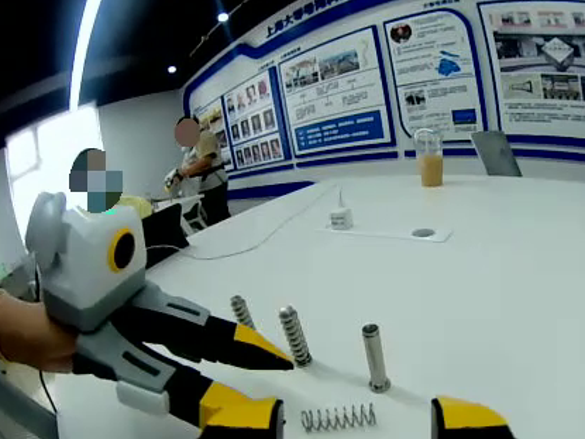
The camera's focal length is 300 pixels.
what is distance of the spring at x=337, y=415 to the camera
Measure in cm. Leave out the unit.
16.9

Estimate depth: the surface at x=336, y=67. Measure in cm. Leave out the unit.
241.5

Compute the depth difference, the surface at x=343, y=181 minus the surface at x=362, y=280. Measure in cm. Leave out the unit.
85.6

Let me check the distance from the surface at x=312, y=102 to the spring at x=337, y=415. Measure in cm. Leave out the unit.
287.8

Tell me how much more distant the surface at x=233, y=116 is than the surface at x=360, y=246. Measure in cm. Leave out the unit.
324.6

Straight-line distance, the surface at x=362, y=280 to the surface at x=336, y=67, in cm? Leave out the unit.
252.5

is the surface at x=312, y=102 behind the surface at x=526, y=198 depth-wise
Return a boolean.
true

